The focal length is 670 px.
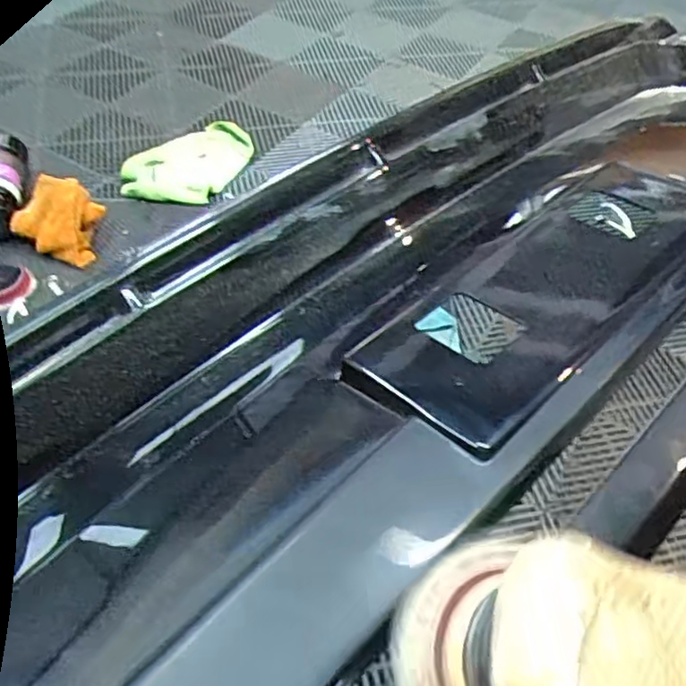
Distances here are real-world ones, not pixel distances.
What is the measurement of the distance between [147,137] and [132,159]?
0.130 m

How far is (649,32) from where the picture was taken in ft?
2.664

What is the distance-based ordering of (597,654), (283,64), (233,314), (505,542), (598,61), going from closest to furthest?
(597,654) < (505,542) < (233,314) < (598,61) < (283,64)

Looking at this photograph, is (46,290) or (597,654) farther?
(46,290)

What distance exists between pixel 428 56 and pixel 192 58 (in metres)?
0.573

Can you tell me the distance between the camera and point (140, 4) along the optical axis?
67.11 inches

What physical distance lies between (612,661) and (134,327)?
353 mm

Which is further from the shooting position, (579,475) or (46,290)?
(46,290)

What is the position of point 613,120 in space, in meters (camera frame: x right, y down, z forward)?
(0.316, -0.259, 0.775)

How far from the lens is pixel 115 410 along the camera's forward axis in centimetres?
45.1

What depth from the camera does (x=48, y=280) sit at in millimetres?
1085

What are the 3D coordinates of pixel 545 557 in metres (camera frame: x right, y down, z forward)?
(0.064, 0.068, 0.210)

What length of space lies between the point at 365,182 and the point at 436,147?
0.285ft

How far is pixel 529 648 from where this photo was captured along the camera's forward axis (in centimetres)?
19.7

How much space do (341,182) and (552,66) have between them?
0.309m

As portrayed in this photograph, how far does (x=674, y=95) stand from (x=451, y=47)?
0.996 metres

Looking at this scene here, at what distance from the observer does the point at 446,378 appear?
419 millimetres

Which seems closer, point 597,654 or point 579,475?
point 597,654

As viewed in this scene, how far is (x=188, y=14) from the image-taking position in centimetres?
175.5

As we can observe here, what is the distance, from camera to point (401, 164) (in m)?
0.580

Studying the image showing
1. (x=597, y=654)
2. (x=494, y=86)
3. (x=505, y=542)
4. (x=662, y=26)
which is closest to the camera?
(x=597, y=654)

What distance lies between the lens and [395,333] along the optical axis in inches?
17.75

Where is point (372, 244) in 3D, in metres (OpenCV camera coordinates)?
(0.025, -0.084, 0.568)
